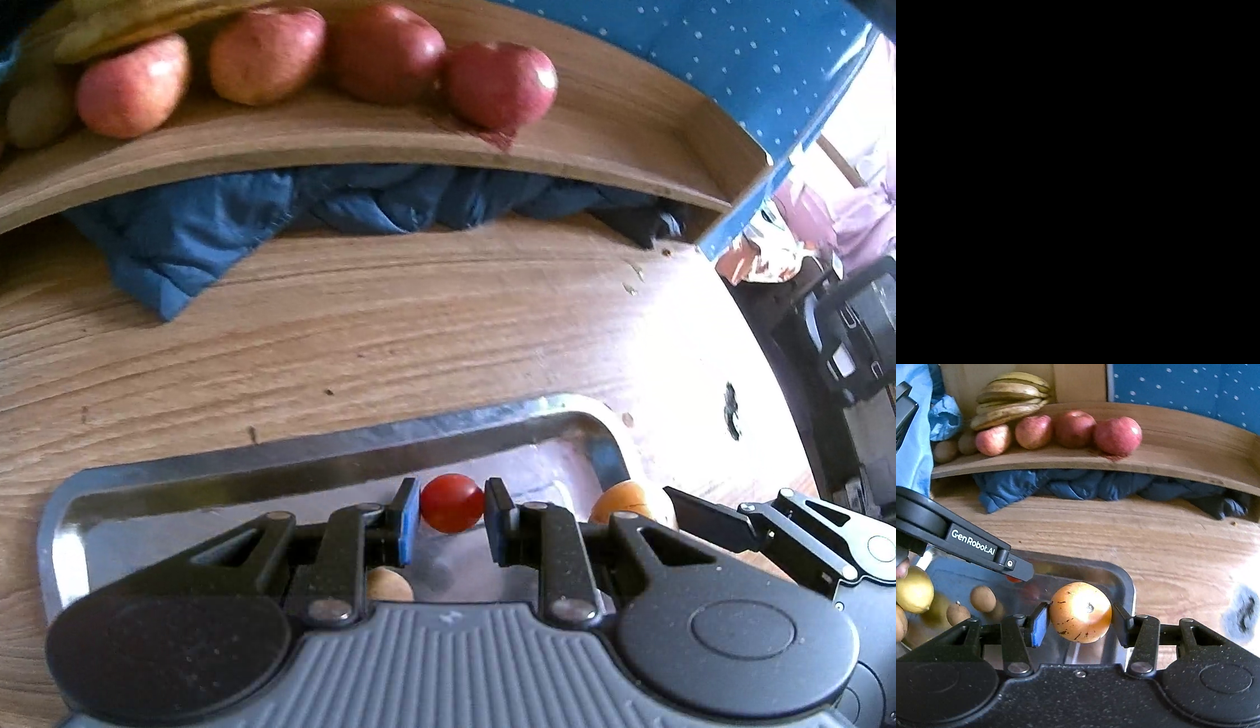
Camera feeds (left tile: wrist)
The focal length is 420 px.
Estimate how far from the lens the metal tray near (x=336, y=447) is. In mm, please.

166 mm

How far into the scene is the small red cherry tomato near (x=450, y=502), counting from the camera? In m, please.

0.144 m

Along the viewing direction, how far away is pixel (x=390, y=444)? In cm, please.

17.4 cm

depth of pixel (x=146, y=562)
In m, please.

0.127 m

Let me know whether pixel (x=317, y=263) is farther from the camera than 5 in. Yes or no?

yes

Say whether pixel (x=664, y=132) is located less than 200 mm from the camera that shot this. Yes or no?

no

